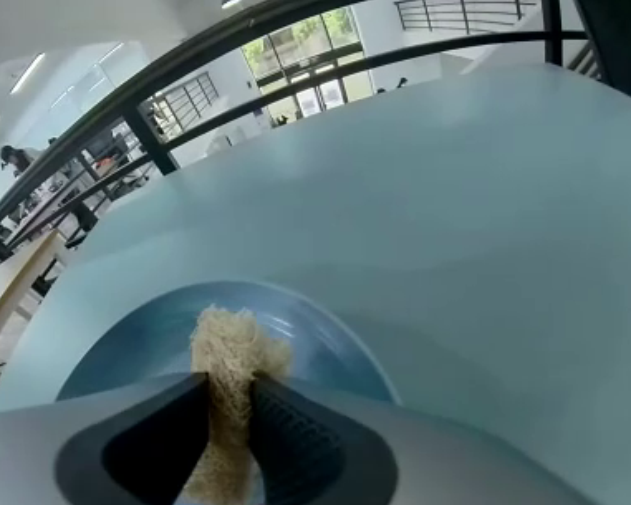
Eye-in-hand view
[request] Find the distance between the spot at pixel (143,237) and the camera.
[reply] 12.6 inches
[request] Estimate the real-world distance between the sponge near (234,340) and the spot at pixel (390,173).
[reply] 9.4 inches
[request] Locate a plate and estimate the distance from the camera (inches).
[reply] (346,340), 5.0 inches
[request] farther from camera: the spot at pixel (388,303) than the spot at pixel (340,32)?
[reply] No
